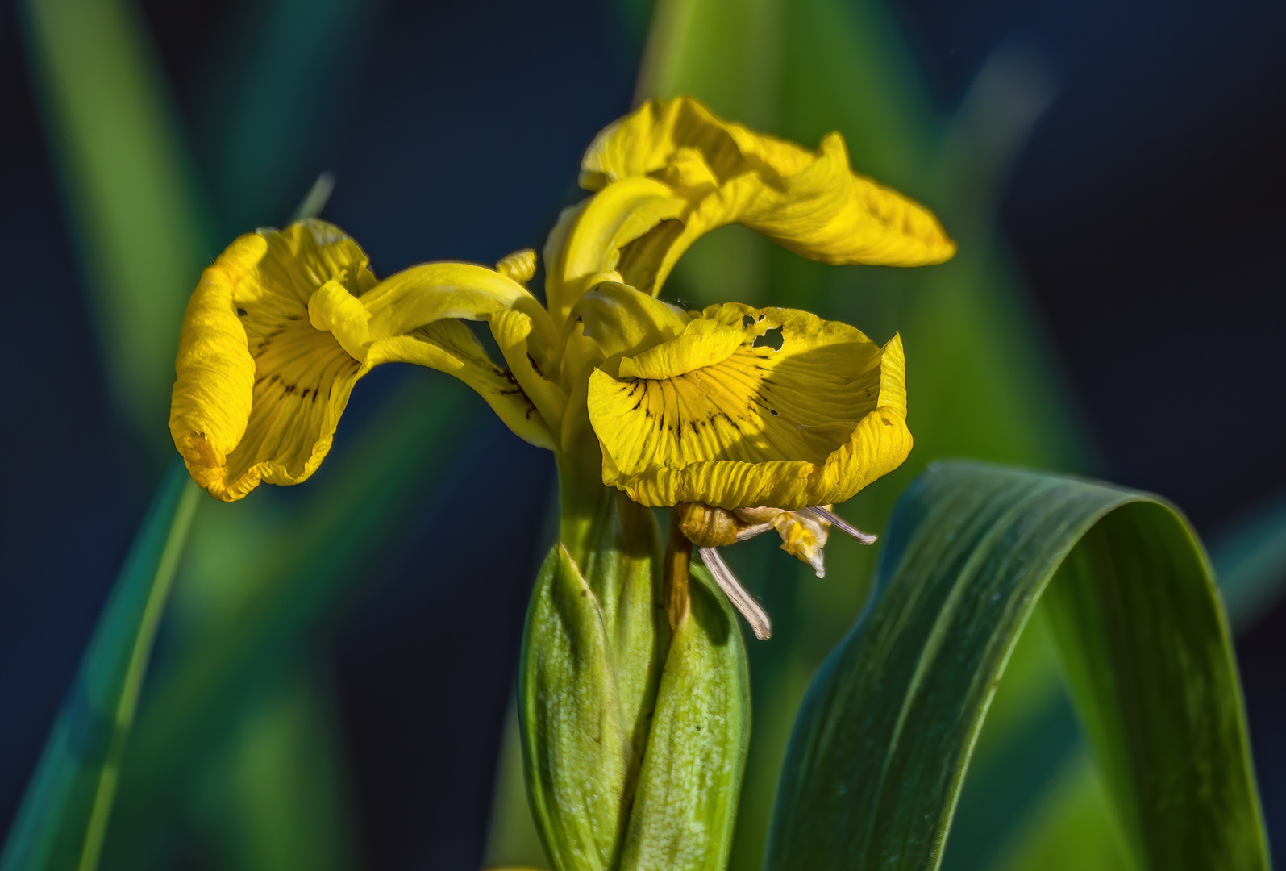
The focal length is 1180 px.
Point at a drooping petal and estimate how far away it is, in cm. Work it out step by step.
Pixel: (322, 349)
Endpoints: (175, 385), (538, 305)
Size in pixels = √((538 − 175)² + (385 − 305)²) = 372 px
Actual size ≈ 4.1 cm
Distance = focal length × actual size ÷ size in pixels = 1180 × 4.1 ÷ 372 = 13.0 cm
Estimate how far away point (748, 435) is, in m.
0.120
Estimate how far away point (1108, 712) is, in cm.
14.5
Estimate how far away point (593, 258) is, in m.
0.139
